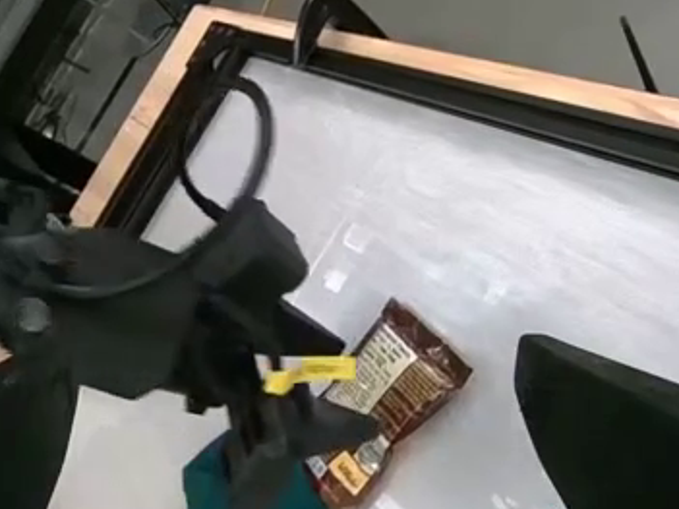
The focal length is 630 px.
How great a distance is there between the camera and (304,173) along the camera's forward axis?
542 millimetres

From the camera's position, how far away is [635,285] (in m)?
0.356

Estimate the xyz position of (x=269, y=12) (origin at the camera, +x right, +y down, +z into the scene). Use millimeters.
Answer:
(-269, -918, 2370)

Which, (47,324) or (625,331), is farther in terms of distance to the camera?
(625,331)

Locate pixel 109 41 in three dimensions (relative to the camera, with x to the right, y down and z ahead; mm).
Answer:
(-1202, -1115, 3141)

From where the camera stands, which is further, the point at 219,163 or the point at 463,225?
the point at 219,163

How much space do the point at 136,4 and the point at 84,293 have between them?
3.292 meters

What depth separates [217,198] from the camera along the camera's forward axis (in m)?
0.604

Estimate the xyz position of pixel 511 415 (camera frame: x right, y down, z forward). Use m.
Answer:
(0.093, 0.089, 0.366)

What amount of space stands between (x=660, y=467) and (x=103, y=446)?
22.38 inches

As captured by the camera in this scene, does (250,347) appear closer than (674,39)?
Yes

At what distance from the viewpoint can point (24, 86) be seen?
0.831 m

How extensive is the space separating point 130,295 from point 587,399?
0.586ft

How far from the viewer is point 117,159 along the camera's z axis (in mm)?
763

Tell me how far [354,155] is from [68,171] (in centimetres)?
115.3

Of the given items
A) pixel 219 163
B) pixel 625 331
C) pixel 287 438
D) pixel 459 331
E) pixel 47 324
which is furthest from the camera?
pixel 219 163

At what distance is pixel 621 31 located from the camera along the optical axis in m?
1.478

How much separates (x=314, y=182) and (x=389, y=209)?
0.087 metres

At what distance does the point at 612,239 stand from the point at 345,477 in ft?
0.686

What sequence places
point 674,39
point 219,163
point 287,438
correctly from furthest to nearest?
1. point 674,39
2. point 219,163
3. point 287,438

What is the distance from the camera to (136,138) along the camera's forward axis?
0.754 meters

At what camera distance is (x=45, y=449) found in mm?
87

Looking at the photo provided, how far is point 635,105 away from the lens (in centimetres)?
38.6
